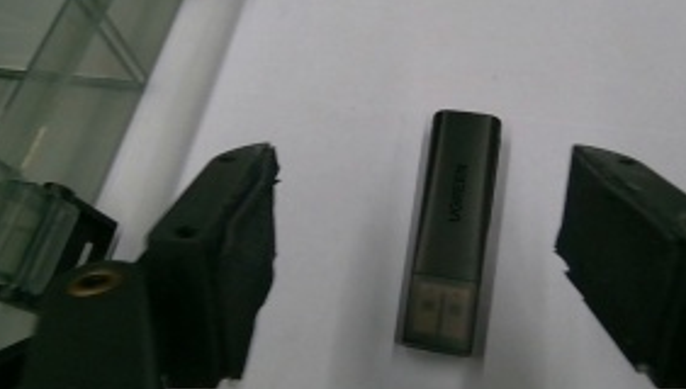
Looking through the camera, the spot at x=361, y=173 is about 0.146 m away.
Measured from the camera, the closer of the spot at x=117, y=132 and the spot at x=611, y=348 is the spot at x=611, y=348.
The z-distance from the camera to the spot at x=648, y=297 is 0.073 m.
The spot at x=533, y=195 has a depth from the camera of 0.137 m.
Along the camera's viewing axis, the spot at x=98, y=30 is 0.140 m out.
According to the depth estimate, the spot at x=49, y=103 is 0.125 m from the camera.
